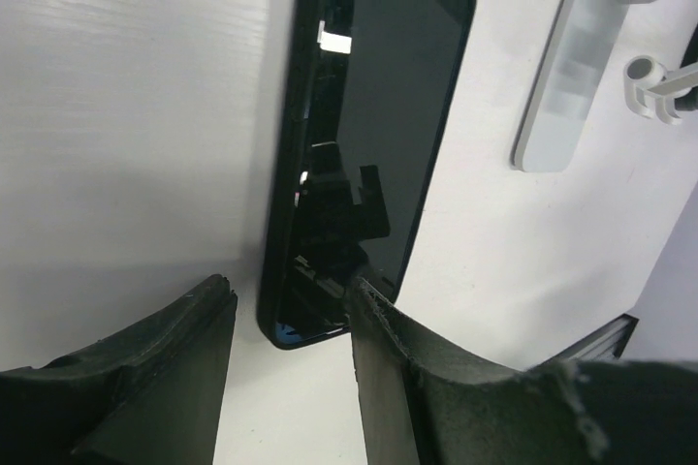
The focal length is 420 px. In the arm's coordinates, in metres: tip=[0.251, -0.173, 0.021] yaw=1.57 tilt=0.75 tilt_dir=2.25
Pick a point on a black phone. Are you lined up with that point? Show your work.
Black phone: at (377, 48)
Going straight down, the gripper lands at: (277, 274)
Offset right in the image ≈ 0.041 m
Offset up in the image ≈ 0.076 m
Image right, in the arm's axes = (cos(yaw), sin(yaw)) = (cos(1.57), sin(1.57)) = (0.001, 1.000)
Image up, in the arm's axes = (-sin(yaw), cos(yaw)) = (-1.000, 0.001)
Move = offset right * image right + offset up * image up = 0.041 * (0.001, 1.000) + 0.076 * (-1.000, 0.001) = (-0.076, 0.041) m
Target = tip + move = (0.251, -0.173) + (-0.076, 0.041) = (0.175, -0.132) m
Distance to move = sqrt((-0.076)^2 + 0.041^2) = 0.086 m
Lined up (within 0.02 m)? 0.086 >= 0.02, so no
